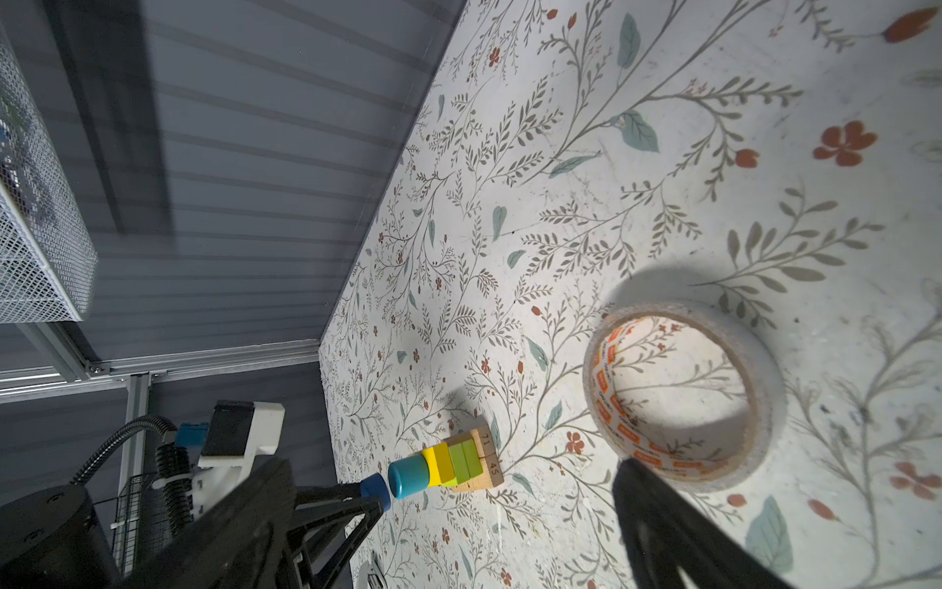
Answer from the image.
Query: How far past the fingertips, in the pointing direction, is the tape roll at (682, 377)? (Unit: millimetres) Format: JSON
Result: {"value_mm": 83}
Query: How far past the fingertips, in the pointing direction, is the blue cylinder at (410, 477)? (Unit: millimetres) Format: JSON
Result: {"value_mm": 129}
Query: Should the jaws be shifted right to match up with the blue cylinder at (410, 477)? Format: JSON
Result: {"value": false}
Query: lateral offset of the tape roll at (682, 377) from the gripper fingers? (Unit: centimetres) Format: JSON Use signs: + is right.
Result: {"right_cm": 13.1}
